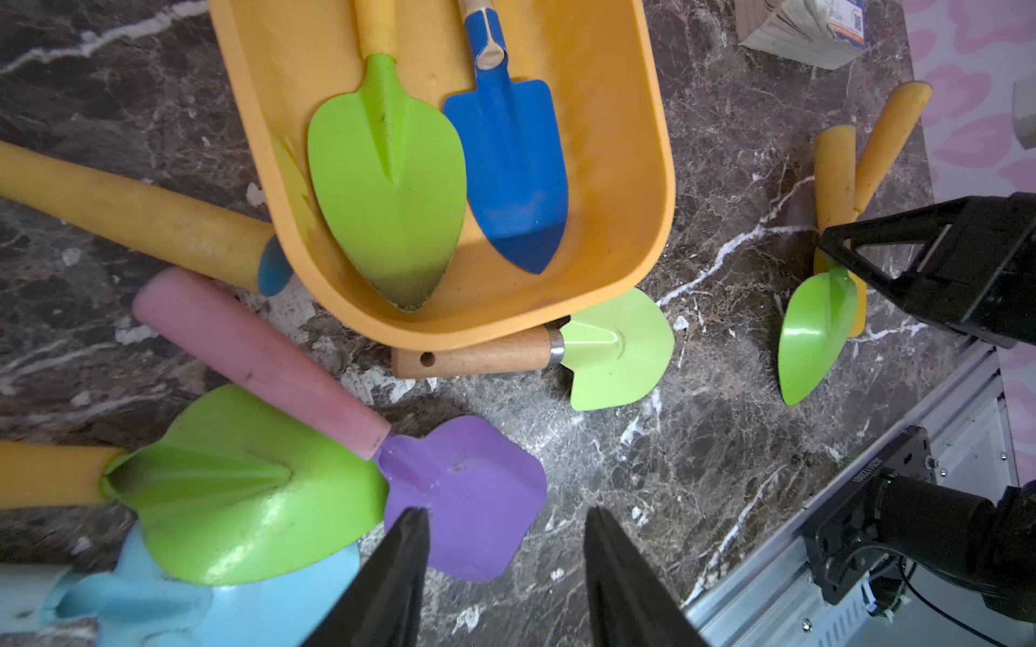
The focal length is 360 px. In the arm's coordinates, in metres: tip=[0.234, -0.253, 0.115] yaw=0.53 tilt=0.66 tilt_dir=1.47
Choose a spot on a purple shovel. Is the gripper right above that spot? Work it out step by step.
Purple shovel: pixel (458, 473)
Going straight down, the gripper lands at: (435, 449)
Offset right in the image ≈ 0.010 m
Offset up in the image ≈ -0.012 m
Image right, in the arm's axes = (cos(yaw), sin(yaw)) = (cos(0.53), sin(0.53)) = (0.863, 0.506)
Image up, in the arm's axes = (-sin(yaw), cos(yaw)) = (-0.506, 0.863)
Move = offset right · image right + offset up · image up = 0.010 · (0.863, 0.506) + (-0.012) · (-0.506, 0.863) = (0.015, -0.005) m
Target = tip + move = (0.234, -0.253) + (0.015, -0.005) = (0.249, -0.258) m
Length of the move = √(0.015² + (-0.005)²) = 0.016 m
Lined up (within 0.02 m)? 0.016 < 0.02, so yes
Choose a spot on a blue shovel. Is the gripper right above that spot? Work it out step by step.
Blue shovel: pixel (505, 119)
Going straight down, the gripper lands at: (435, 449)
Offset right in the image ≈ 0.038 m
Offset up in the image ≈ 0.155 m
Image right, in the arm's axes = (cos(yaw), sin(yaw)) = (cos(0.53), sin(0.53)) = (0.863, 0.506)
Image up, in the arm's axes = (-sin(yaw), cos(yaw)) = (-0.506, 0.863)
Move = offset right · image right + offset up · image up = 0.038 · (0.863, 0.506) + 0.155 · (-0.506, 0.863) = (-0.046, 0.153) m
Target = tip + move = (0.234, -0.253) + (-0.046, 0.153) = (0.188, -0.100) m
Length of the move = √((-0.046)² + 0.153²) = 0.160 m
Lined up (within 0.02 m)? 0.160 ≥ 0.02, so no
